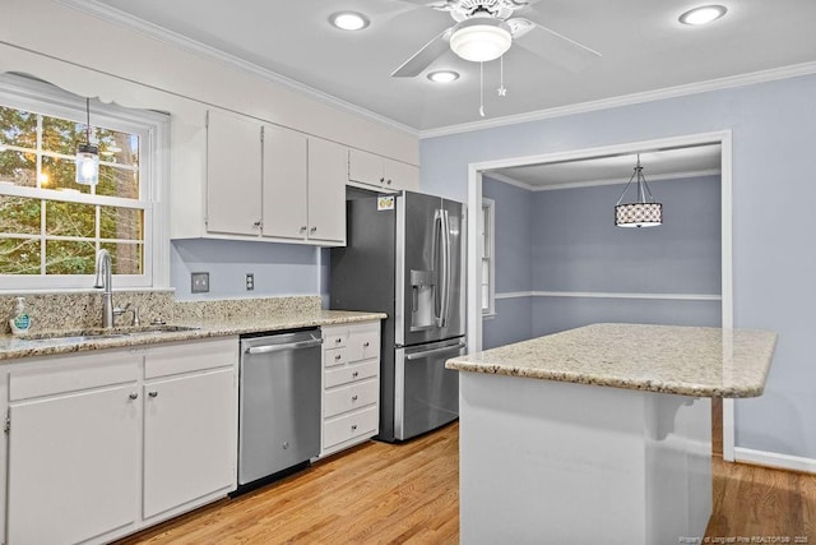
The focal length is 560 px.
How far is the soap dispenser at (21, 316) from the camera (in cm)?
248.3
